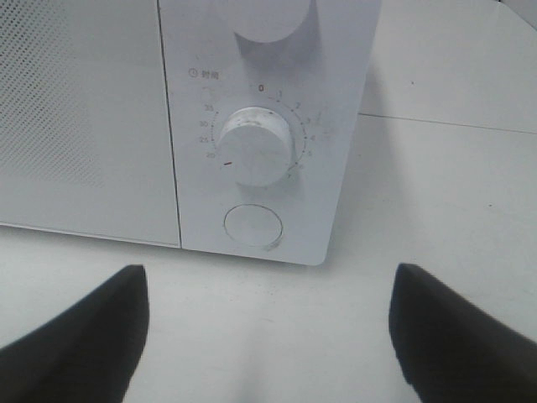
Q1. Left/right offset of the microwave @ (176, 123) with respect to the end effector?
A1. For the microwave @ (176, 123): 4.5 centimetres to the left.

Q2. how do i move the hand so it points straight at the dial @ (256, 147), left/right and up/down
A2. Go 0.4 centimetres to the left and 1.8 centimetres up.

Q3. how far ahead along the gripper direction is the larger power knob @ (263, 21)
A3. Something like 7.5 centimetres.

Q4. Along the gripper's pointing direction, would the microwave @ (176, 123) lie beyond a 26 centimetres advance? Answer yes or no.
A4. no

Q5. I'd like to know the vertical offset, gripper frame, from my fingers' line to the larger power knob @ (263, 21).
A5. About 7.4 centimetres up.

